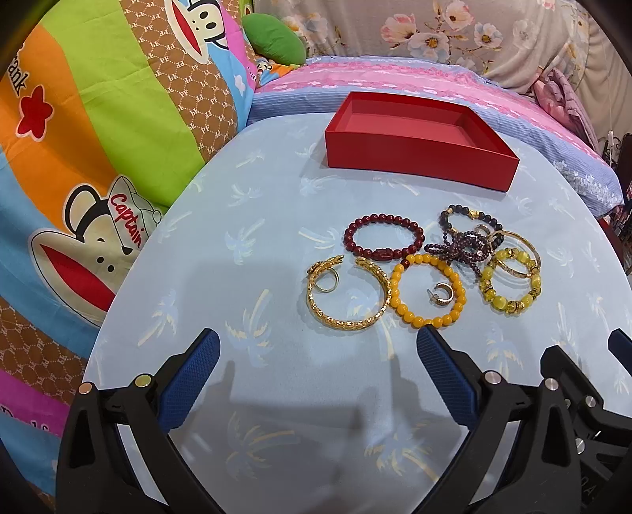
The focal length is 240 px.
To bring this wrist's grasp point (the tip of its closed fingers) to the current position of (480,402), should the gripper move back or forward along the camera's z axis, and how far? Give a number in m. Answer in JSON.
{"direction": "back", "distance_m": 0.075}

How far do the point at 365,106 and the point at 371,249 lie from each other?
0.354 m

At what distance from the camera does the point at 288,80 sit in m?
0.582

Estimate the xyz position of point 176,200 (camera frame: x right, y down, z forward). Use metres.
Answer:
(-0.187, -0.076, 0.281)

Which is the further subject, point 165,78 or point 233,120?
point 233,120

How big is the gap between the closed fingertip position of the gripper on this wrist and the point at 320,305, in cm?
3.9

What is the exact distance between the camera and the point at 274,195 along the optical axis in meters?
0.258

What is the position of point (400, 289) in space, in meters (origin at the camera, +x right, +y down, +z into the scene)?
(0.062, 0.024, 0.170)

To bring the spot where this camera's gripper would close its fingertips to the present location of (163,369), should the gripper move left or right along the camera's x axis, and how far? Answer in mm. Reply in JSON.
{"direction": "left", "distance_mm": 57}

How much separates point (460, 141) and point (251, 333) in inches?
16.38

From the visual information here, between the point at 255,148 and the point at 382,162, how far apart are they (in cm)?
20.7

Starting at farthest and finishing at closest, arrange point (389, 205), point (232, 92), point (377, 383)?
point (232, 92) → point (389, 205) → point (377, 383)

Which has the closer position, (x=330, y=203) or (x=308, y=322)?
(x=308, y=322)

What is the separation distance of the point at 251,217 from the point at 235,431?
0.631ft

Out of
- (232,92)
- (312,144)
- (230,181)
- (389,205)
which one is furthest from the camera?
(232,92)

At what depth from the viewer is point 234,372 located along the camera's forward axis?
0.141 meters

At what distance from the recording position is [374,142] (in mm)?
238

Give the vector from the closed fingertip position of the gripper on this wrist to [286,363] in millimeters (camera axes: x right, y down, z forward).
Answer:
(-18, 34, 13)

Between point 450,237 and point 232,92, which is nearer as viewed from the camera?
point 450,237

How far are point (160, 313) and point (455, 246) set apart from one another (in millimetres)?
256

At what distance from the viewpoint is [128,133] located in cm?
21.3

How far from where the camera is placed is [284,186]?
0.268 meters

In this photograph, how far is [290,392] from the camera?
0.131 meters

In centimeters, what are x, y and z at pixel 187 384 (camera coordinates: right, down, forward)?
(-5.0, 4.9, 7.5)

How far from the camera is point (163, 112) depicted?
25.5 cm

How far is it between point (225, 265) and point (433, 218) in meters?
0.197

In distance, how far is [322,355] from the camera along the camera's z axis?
5.74 inches
